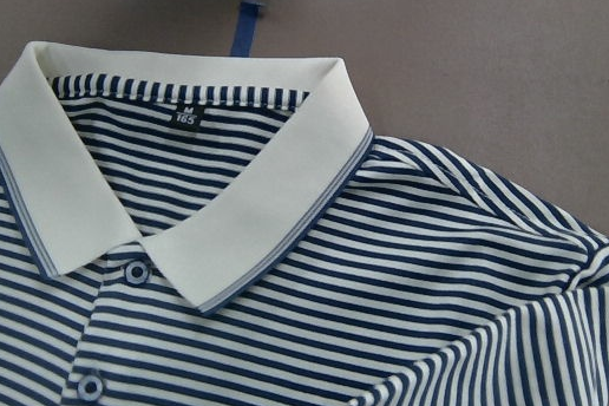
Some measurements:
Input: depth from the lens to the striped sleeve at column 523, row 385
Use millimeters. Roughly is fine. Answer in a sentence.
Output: The camera is 217 millimeters from the striped sleeve at column 523, row 385.
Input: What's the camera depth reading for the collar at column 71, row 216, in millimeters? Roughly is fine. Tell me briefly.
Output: Somewhere near 252 millimeters.
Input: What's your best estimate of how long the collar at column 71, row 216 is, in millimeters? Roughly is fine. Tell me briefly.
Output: About 161 millimeters.
